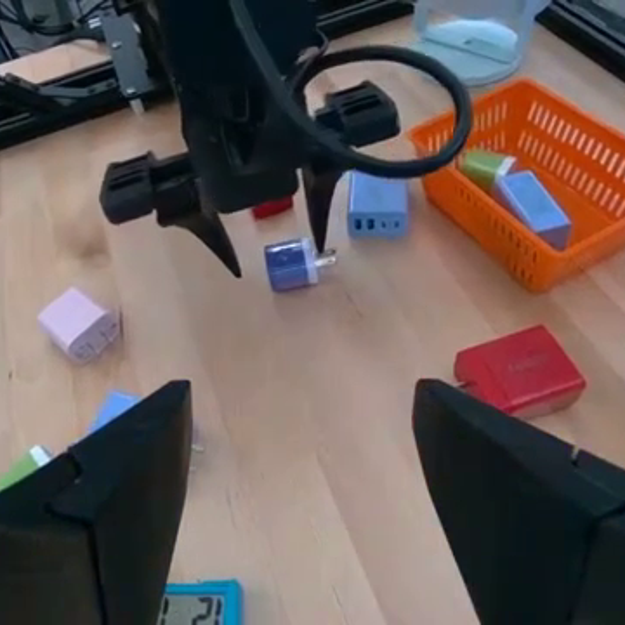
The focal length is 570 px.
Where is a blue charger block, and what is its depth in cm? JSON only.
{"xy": [381, 193], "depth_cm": 42.6}
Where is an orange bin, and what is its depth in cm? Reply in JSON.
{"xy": [611, 181], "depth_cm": 39.6}
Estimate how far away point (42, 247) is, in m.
0.493
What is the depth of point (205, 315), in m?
0.419
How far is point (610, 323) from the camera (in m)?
0.360
